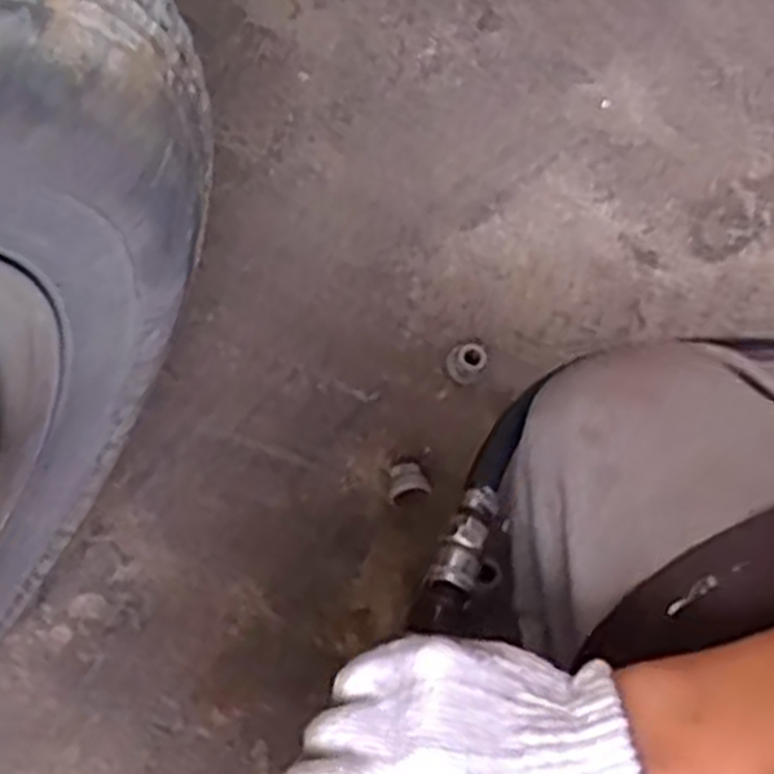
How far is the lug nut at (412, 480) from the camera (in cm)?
71.2
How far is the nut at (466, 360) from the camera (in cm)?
76.0
